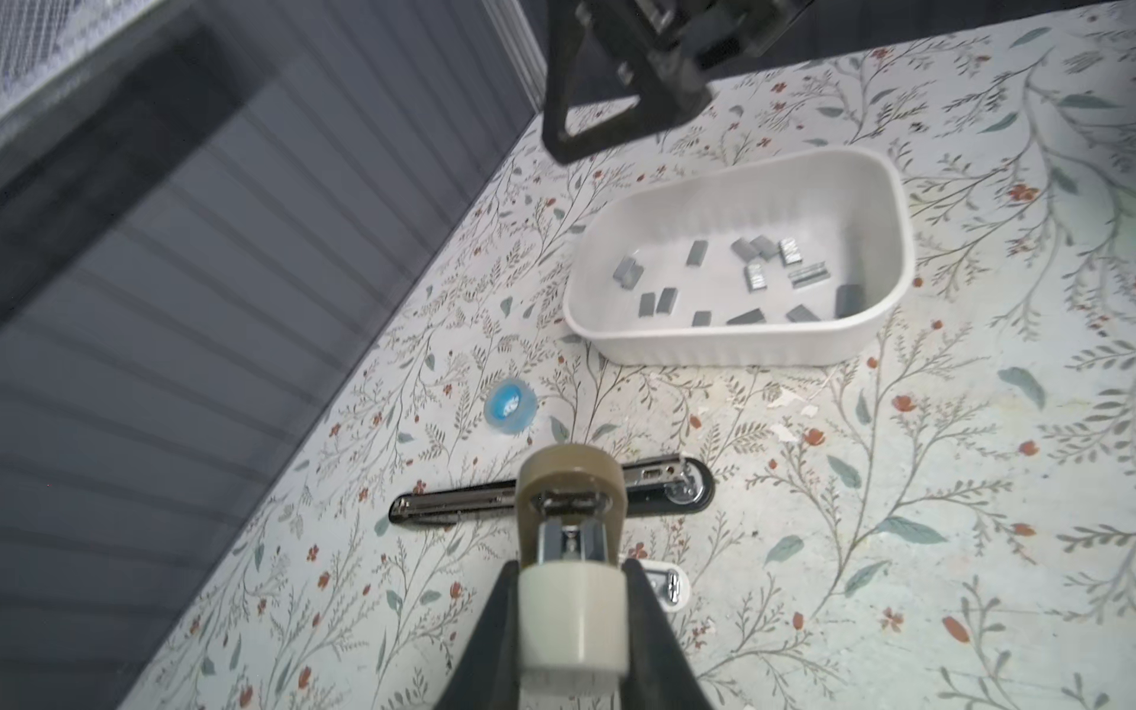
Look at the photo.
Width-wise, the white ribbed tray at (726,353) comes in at 17 cm.
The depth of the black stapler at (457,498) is 35 cm.
